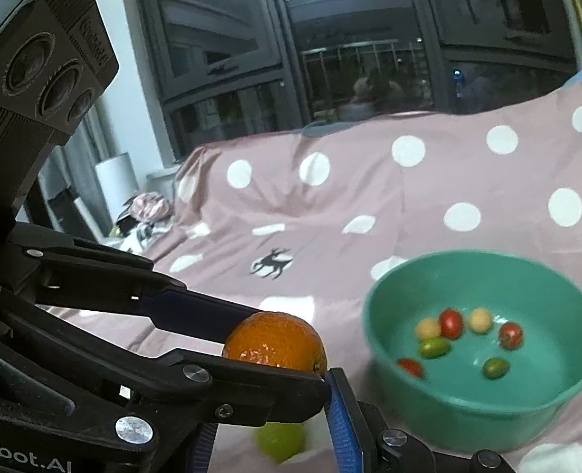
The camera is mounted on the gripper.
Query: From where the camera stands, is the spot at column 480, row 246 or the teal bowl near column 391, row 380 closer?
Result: the teal bowl near column 391, row 380
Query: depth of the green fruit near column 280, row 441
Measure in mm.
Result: ~194 mm
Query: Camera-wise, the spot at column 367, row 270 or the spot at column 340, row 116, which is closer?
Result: the spot at column 367, row 270
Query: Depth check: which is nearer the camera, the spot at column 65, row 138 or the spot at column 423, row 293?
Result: the spot at column 65, row 138
